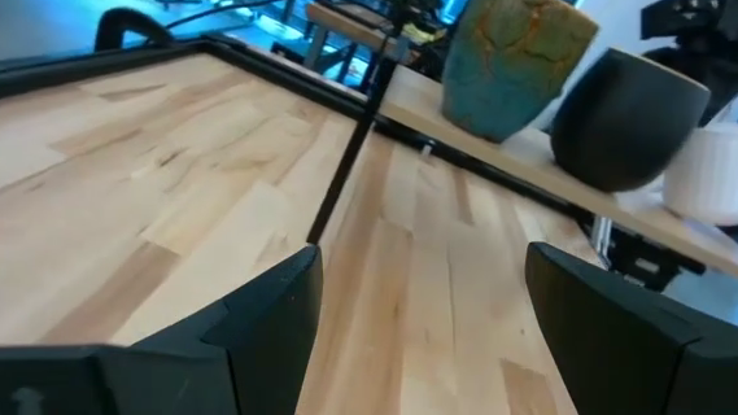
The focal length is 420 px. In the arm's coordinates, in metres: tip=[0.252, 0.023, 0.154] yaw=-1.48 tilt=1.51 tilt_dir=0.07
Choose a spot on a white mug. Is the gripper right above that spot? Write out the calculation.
White mug: at (721, 167)
Spot straight below the gripper: below the image
Error right in the image ≈ 0.284 m
Error up in the image ≈ 0.247 m
Image right, in the arm's axes = (cos(yaw), sin(yaw)) = (cos(-1.48), sin(-1.48)) = (0.091, -0.996)
Image up, in the arm's axes = (-sin(yaw), cos(yaw)) = (0.996, 0.091)
Move = error right * image right + error up * image up = 0.284 * (0.091, -0.996) + 0.247 * (0.996, 0.091) = (0.272, -0.260) m
Goal = tip + move = (0.252, 0.023) + (0.272, -0.260) = (0.524, -0.237) m
Length of the move = sqrt(0.272^2 + (-0.260)^2) = 0.376 m
Lined up (within 0.02 m)? 0.376 >= 0.02, so no
